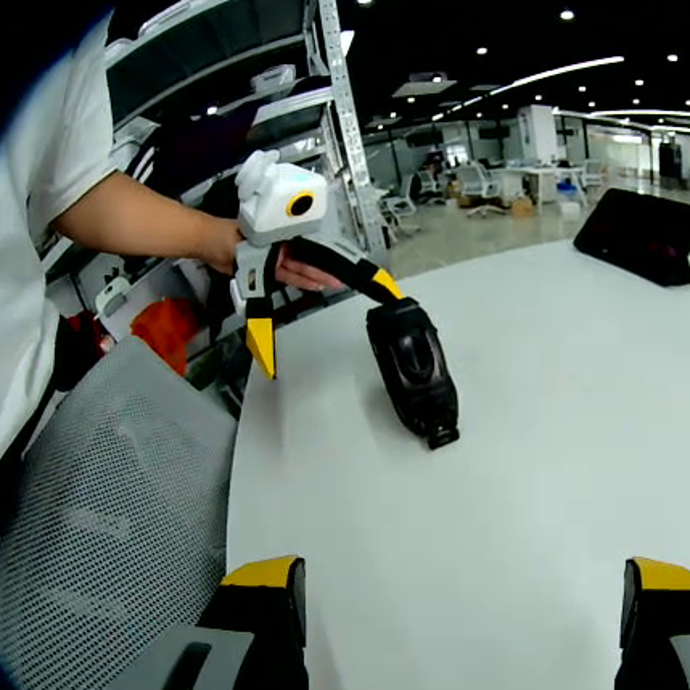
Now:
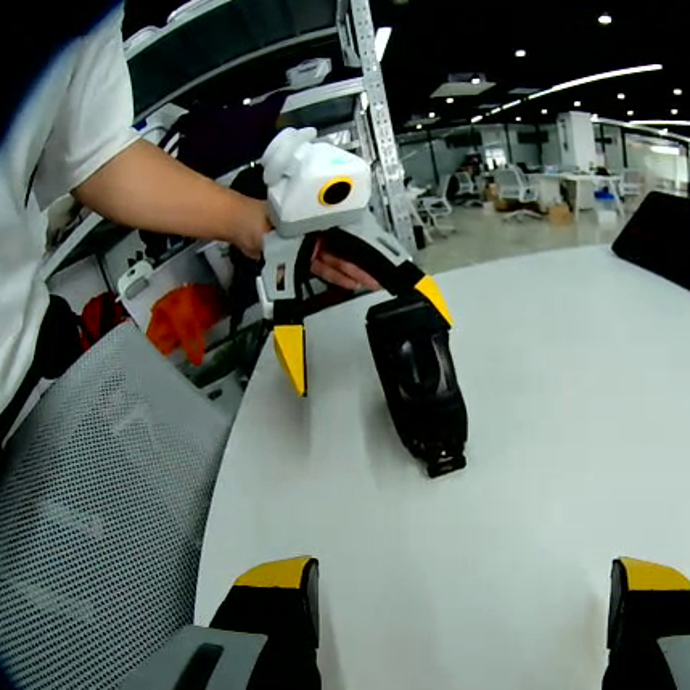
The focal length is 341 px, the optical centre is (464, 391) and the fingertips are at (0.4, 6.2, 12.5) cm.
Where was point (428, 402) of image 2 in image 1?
[425, 387]
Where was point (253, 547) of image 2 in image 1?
[272, 540]
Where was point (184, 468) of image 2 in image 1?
[198, 470]
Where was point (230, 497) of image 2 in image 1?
[247, 491]
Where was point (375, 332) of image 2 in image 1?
[374, 329]
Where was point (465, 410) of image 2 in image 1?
[455, 392]
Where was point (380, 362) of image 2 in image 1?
[379, 354]
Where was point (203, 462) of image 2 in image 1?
[215, 463]
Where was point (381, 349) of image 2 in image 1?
[381, 344]
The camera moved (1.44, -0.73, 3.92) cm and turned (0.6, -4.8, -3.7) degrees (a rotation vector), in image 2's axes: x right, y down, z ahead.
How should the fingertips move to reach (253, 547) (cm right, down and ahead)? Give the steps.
Match in image 1: (272, 540)
Lens distortion: too large to triangulate
Estimated depth ≈ 16.9 cm
Right of the camera ≈ -13.3 cm
Down from the camera ≈ 9.8 cm
Offset = (right, down, depth) − fingertips = (-13.3, 9.8, 16.9) − (0.4, 6.2, 12.5) = (-13.7, 3.6, 4.4) cm
Would the fingertips close on that exact spot? no
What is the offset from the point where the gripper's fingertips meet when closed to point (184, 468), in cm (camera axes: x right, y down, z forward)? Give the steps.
Match in image 1: (198, 470)
Lens distortion: too large to triangulate
Estimated depth ≈ 21.1 cm
Right of the camera ≈ -23.7 cm
Down from the camera ≈ 6.5 cm
Offset = (right, down, depth) − fingertips = (-23.7, 6.5, 21.1) − (0.4, 6.2, 12.5) = (-24.1, 0.3, 8.6) cm
Would the fingertips close on that exact spot? no
